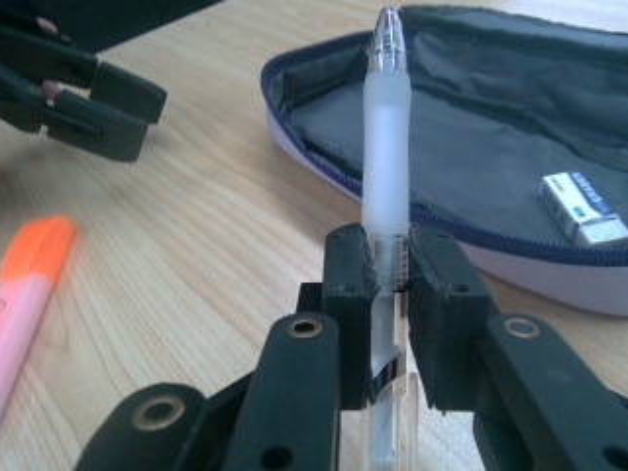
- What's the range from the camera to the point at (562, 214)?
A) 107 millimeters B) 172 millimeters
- B
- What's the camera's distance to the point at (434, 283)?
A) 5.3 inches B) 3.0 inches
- B
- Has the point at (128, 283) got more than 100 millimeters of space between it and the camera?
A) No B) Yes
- B
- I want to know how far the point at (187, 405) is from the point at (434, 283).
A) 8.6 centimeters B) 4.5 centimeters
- B
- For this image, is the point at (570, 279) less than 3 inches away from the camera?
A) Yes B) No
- B
